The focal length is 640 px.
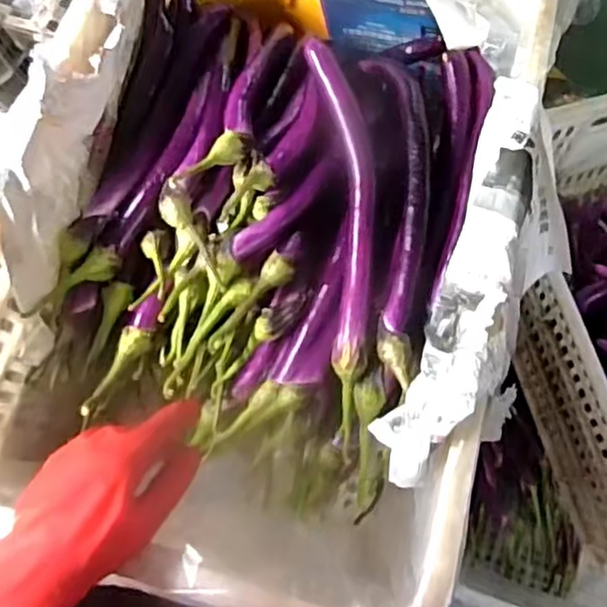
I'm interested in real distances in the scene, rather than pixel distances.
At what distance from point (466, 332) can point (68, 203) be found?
375 mm

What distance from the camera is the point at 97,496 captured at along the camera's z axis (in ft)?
1.372

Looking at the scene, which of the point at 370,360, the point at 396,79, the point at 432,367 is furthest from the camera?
the point at 396,79

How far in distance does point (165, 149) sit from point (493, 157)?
12.18 inches

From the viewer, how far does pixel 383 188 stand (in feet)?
2.037

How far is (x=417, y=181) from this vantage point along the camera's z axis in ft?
1.817

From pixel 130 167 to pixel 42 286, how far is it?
135 millimetres

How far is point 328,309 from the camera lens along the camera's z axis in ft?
1.916

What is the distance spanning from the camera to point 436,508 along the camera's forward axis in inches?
17.38

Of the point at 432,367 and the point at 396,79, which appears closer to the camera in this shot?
the point at 432,367

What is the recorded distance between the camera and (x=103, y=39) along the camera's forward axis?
0.576 meters

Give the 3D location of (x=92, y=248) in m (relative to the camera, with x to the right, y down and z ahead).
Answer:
(-0.191, -0.055, 0.599)

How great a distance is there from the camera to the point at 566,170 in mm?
995

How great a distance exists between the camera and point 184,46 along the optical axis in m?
0.646

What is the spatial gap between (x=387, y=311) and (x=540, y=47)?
0.267 m

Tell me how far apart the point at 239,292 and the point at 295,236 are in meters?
0.074

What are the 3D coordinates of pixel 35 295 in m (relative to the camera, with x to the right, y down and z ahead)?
(-0.231, -0.012, 0.579)

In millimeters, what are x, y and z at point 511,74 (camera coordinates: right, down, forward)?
(184, -205, 539)

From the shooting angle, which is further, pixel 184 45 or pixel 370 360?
pixel 184 45

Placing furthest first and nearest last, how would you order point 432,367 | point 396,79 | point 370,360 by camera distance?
point 396,79, point 370,360, point 432,367

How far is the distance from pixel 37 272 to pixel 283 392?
23.7 centimetres

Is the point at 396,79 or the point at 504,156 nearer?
the point at 504,156

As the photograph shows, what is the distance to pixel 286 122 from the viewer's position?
0.622m
